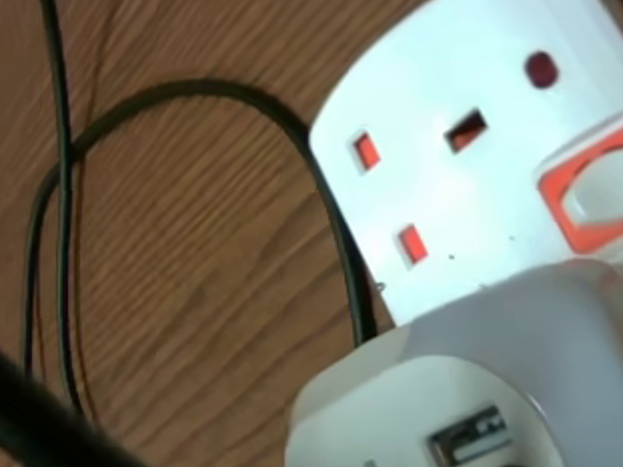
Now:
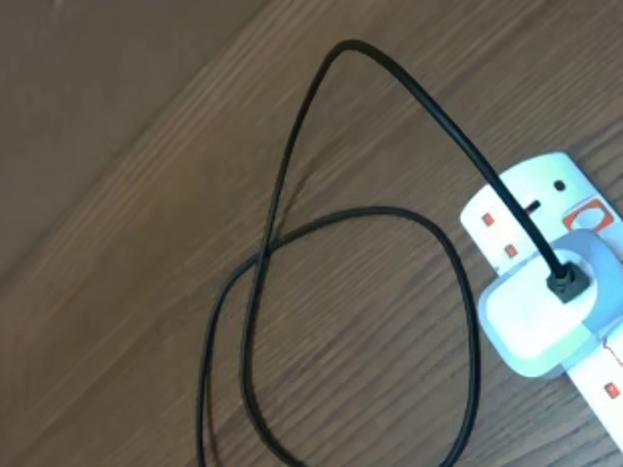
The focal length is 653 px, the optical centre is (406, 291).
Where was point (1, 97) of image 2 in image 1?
out of view
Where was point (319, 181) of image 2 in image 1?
[132, 16]
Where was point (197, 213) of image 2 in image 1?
[0, 70]
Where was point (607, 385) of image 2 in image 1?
out of view
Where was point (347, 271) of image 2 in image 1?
[180, 204]
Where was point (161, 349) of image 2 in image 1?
out of view
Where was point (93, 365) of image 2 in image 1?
out of view
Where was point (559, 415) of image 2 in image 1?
out of view
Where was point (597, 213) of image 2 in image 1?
out of view
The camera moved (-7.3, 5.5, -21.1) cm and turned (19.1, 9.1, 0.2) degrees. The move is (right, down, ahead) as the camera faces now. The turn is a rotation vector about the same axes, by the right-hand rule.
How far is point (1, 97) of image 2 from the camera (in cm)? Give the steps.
In image 1: out of view, so can't triangulate
Depth by eye ~ 45.8 cm
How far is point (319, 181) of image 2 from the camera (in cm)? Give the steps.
In image 1: (132, 16)
Lens distortion: small
Without the rotation = (132, 16) rotated by (-19.1, -9.1, -0.2) degrees = (28, 238)
Parallax in x = 28 - 319 = -291 px
Pixels from centre = 28 - 406 = -378 px
Depth = (focal length * move right - pixels from centre * move ahead) / parallax = (653 * (-7.3) - (-378) * (-21.1)) / (-291) = (-4766.9 - 7975.8) / (-291) = -12742.7 / (-291) = 43.8 cm
